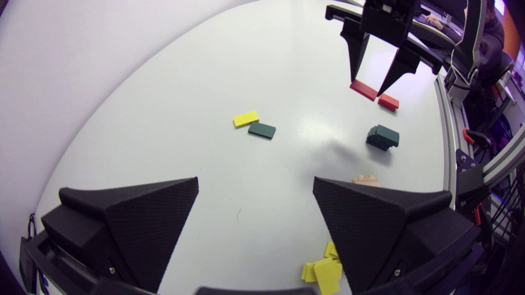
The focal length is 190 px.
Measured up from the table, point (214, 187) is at 0 mm.
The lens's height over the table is 254 mm.
